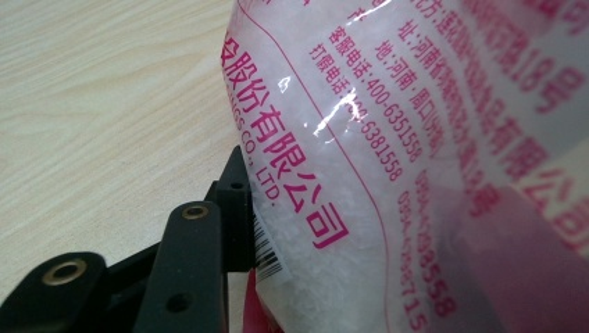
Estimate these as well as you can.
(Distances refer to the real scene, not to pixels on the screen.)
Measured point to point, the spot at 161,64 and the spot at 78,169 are 64 millimetres apart.
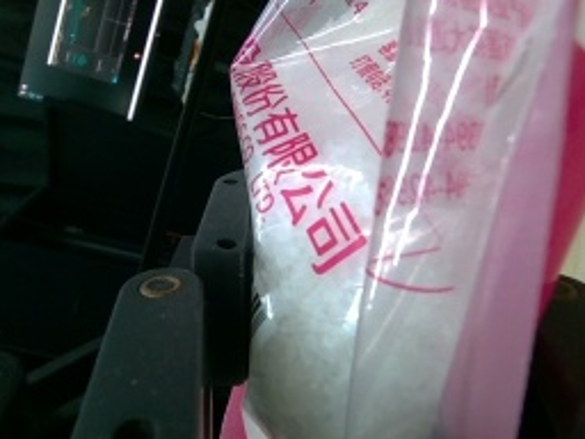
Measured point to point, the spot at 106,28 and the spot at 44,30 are 181 millimetres apart.
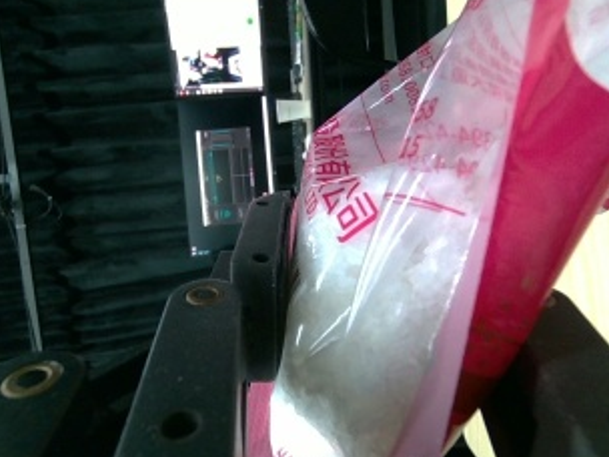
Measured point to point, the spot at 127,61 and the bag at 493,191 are 2123 millimetres apart.
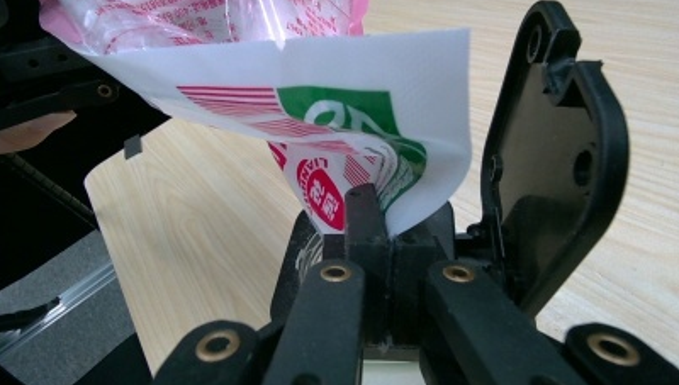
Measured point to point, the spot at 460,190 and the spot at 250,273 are 165 millimetres apart.
